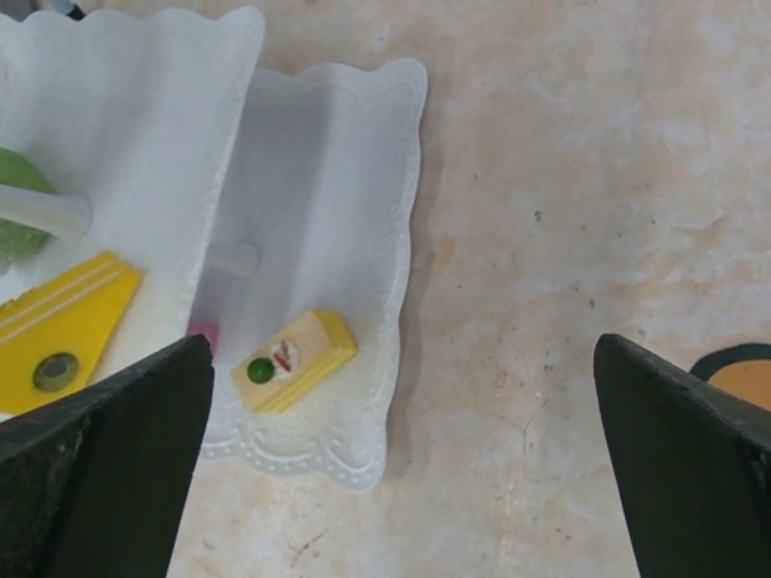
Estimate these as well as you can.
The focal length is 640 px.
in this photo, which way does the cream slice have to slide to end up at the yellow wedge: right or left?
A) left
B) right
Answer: A) left
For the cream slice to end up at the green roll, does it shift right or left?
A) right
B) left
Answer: B) left
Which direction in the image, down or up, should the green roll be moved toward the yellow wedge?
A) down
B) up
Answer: A) down
